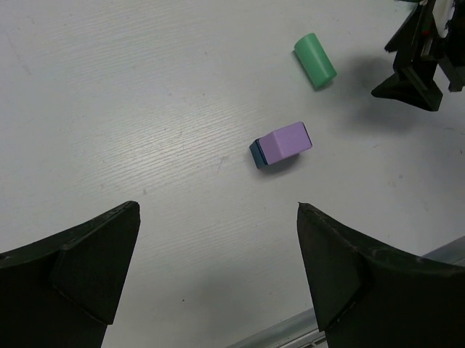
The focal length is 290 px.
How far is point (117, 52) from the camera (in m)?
0.342
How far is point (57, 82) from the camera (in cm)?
32.9
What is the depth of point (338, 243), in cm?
9.3
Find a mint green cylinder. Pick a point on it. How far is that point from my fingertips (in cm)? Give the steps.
Where the fingertips would meet: pixel (216, 208), depth ≈ 14.9 cm
Mint green cylinder: pixel (312, 56), depth ≈ 34.6 cm
Ahead = object depth - fingertip depth = 34.6 - 14.9 = 19.7 cm
Right of the fingertips ≈ 11.0 cm
Down from the fingertips ≈ -16.4 cm
Distance = sqrt(ahead^2 + right^2 + down^2) = sqrt(19.7^2 + 11.0^2 + (-16.4)^2) = 27.9 cm
